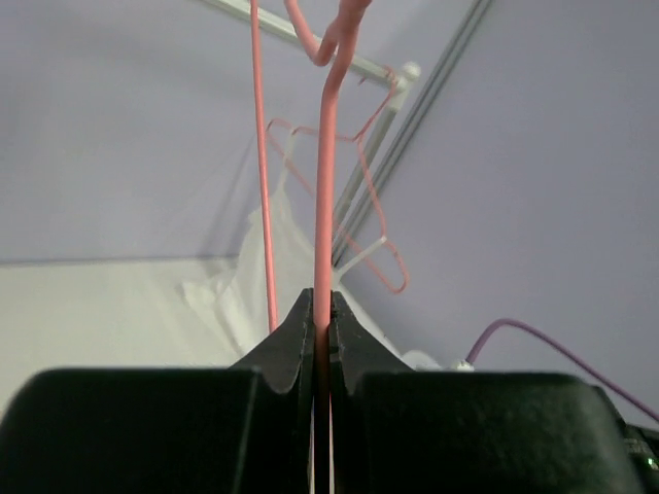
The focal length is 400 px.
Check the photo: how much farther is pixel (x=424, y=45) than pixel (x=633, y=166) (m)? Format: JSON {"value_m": 0.183}
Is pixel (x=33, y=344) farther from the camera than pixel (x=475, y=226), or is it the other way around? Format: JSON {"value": "pixel (x=475, y=226)"}
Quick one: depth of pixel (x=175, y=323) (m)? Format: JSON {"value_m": 0.699}
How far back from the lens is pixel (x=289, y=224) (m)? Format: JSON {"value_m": 0.673}
